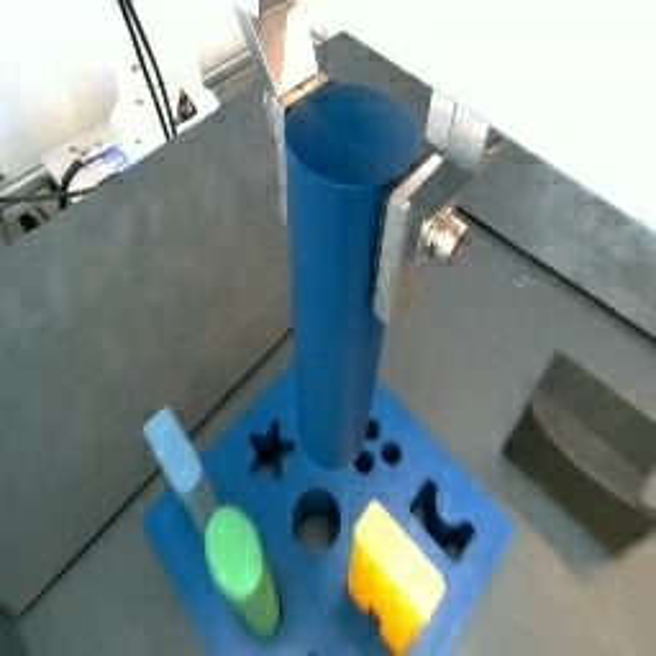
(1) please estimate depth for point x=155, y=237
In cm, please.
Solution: 40.9 centimeters
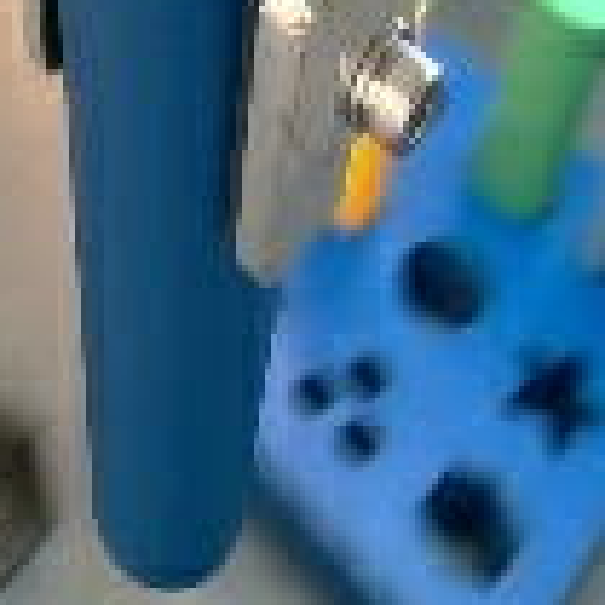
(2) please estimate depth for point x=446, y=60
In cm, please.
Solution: 53.8 centimeters
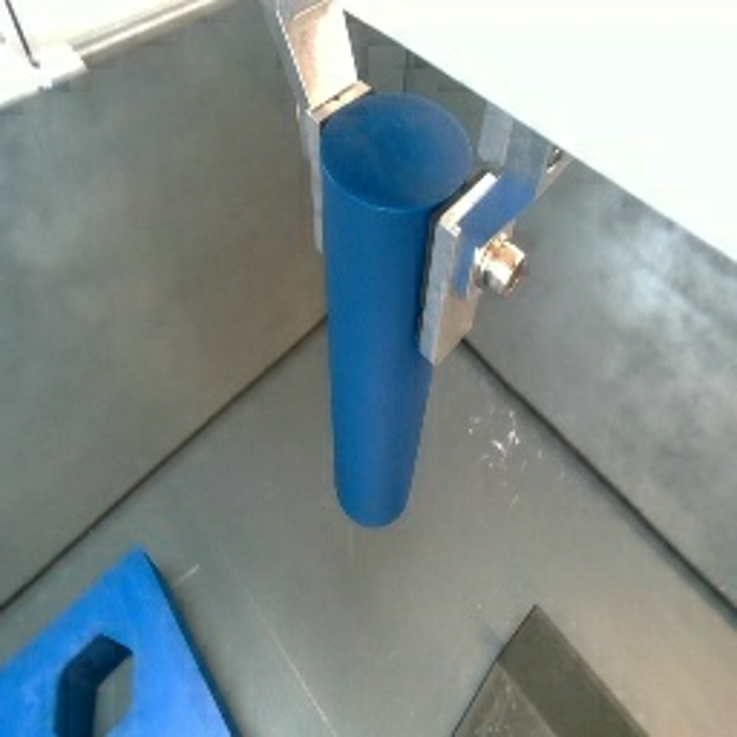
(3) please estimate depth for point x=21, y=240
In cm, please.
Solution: 29.2 centimeters
